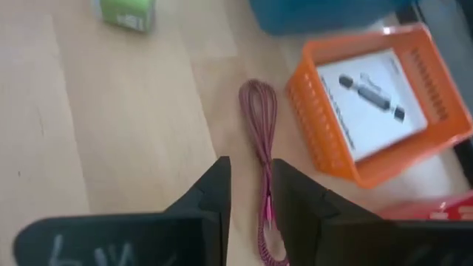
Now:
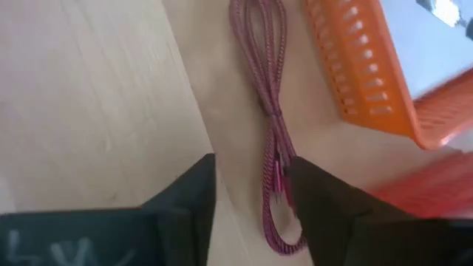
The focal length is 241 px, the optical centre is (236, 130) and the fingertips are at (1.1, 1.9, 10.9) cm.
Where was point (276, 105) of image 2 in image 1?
[269, 157]
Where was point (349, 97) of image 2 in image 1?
[320, 155]
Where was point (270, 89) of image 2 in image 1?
[265, 145]
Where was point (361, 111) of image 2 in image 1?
[327, 164]
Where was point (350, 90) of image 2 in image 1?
[319, 150]
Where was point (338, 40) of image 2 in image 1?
[310, 116]
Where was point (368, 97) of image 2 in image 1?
[330, 155]
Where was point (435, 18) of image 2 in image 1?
[371, 106]
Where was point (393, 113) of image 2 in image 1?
[343, 165]
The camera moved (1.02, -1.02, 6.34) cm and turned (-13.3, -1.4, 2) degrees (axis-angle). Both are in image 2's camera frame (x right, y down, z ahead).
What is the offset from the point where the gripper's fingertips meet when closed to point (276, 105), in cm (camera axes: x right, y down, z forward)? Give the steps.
In image 1: (269, 157)
Lens distortion: small
With the camera's turn undone = (269, 157) rotated by (13.3, 1.4, -2) degrees = (275, 100)
Parallax in y = 100 - 105 = -5 px, too small to triangulate
Depth by eye ≈ 13.9 cm
Right of the camera = (x - centre x) · depth / focal length = (276 - 236) · 13.9 / 241 = 2.3 cm
Down from the camera = (y - centre y) · depth / focal length = (105 - 130) · 13.9 / 241 = -1.4 cm
Offset = (right, down, depth) - fingertips = (2.3, -1.4, 13.9) - (1.1, 1.9, 10.9) = (1.2, -3.3, 3.0) cm
Would the fingertips close on that exact spot? no
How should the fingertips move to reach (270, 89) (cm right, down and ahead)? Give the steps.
In image 1: (265, 145)
Lens distortion: small
With the camera's turn undone = (265, 145) rotated by (13.3, 1.4, -2) degrees = (271, 87)
Parallax in y = 87 - 89 = -2 px, too small to triangulate
Depth by eye ≈ 14.0 cm
Right of the camera = (x - centre x) · depth / focal length = (270 - 236) · 14.0 / 241 = 2.0 cm
Down from the camera = (y - centre y) · depth / focal length = (89 - 130) · 14.0 / 241 = -2.4 cm
Offset = (right, down, depth) - fingertips = (2.0, -2.4, 14.0) - (1.1, 1.9, 10.9) = (0.9, -4.3, 3.1) cm
Would the fingertips close on that exact spot? no
